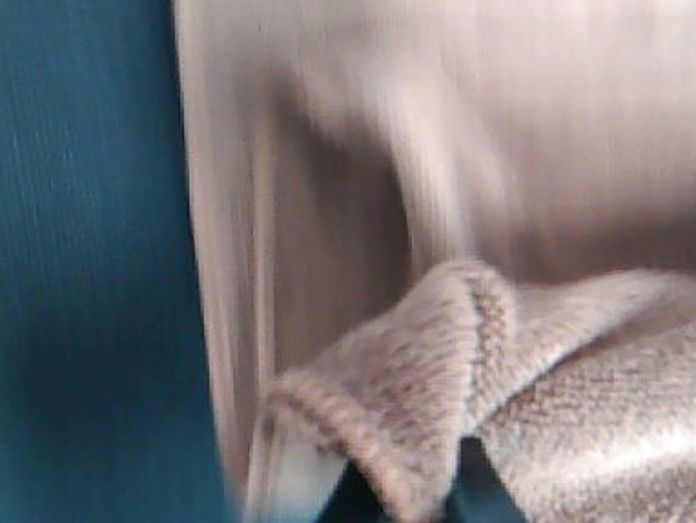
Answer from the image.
Along the viewing direction, how far away is the hem at x=423, y=474? Round it. Don't use digits.
Answer: ten centimetres
Along the viewing direction, how far away is the point at x=143, y=292? Round it. Don't use digits.
Answer: nineteen centimetres
Along the viewing direction, how far away is the point at x=518, y=485? Round it. Don't use digits.
Answer: fifteen centimetres
Along the viewing direction, how far away is the point at x=266, y=272? Round it. Don't use digits.
Answer: eighteen centimetres
